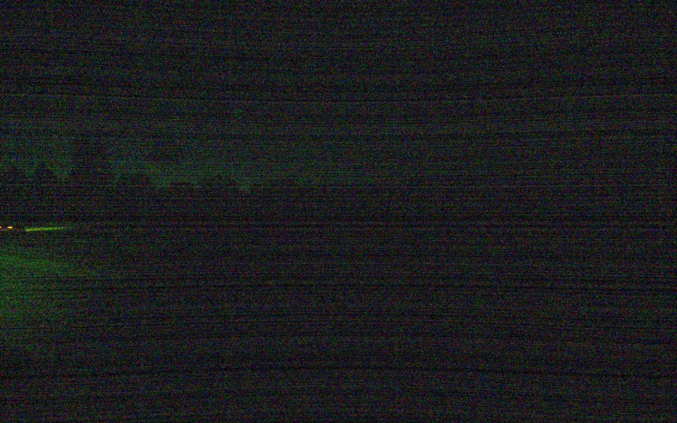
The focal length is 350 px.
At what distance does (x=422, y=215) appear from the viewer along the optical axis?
59819mm

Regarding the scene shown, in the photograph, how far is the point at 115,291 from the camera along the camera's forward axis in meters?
7.69

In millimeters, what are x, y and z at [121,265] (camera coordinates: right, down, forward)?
(-6914, 1443, 11011)

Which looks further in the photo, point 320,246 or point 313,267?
point 320,246

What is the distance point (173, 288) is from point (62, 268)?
630 cm

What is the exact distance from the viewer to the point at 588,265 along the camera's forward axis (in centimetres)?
1128

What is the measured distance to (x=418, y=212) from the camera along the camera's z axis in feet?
201

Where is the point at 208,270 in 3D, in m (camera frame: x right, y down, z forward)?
(-3.79, 1.47, 10.10)

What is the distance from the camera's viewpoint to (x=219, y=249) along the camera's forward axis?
60.6 feet

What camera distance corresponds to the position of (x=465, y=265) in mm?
12188

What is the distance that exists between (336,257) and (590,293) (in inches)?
363

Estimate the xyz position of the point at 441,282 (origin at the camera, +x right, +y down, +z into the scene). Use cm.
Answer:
(239, 143, 802)

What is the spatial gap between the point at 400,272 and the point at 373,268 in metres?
1.16

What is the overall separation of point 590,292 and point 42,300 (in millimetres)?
11354

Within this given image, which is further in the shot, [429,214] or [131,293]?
[429,214]

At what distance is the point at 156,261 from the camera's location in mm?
13070

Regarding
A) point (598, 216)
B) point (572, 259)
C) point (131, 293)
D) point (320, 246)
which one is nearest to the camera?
point (131, 293)

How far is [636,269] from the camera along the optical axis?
10221 mm

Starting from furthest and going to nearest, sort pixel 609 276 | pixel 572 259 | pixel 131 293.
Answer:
1. pixel 572 259
2. pixel 609 276
3. pixel 131 293

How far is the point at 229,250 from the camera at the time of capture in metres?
17.9

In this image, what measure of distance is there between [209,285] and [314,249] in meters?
9.90

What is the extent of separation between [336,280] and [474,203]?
168 ft

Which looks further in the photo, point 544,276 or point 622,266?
point 622,266
